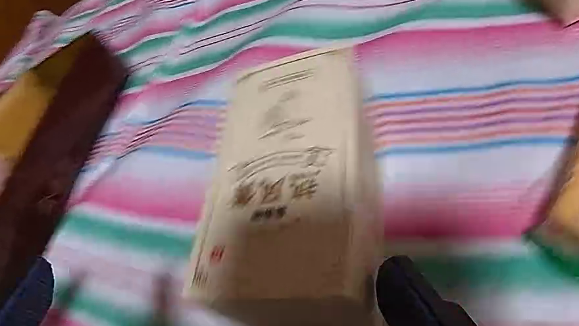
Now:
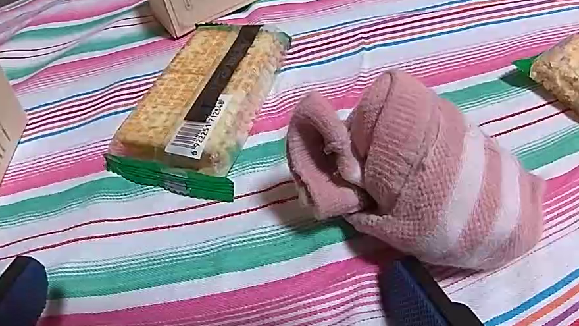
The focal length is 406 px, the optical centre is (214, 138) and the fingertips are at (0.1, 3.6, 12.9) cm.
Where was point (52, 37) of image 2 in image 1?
out of view
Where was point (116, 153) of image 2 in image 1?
[545, 234]
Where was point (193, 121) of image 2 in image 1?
out of view
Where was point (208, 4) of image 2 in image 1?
out of view
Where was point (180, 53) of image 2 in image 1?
out of view
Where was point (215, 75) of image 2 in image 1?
out of view
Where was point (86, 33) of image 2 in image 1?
out of view
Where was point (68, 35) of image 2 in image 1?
out of view
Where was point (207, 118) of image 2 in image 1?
out of view
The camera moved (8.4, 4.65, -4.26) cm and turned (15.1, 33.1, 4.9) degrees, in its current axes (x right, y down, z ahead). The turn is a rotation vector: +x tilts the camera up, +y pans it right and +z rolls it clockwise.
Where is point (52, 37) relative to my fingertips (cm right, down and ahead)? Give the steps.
Match in image 1: out of view, so can't triangulate
Depth ≈ 29.3 cm
Right of the camera ≈ -12.6 cm
Down from the camera ≈ -7.9 cm
From the fingertips = (right, down, depth) - fingertips = (-12.6, -7.9, 29.3) - (0.1, 3.6, 12.9) = (-12.7, -11.5, 16.4) cm
Is that point where the fingertips would close? no
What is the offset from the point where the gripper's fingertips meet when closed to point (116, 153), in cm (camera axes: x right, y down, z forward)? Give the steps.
Match in image 1: (545, 234)
Lens distortion: too large to triangulate
Depth ≈ 16.5 cm
Right of the camera = (x - centre x) × depth / focal length = (116 - 214) × 16.5 / 406 = -4.0 cm
Down from the camera = (y - centre y) × depth / focal length = (153 - 138) × 16.5 / 406 = 0.6 cm
From the fingertips = (right, down, depth) - fingertips = (-4.0, 0.6, 16.5) - (0.1, 3.6, 12.9) = (-4.1, -3.0, 3.6) cm
Is that point where the fingertips would close? no
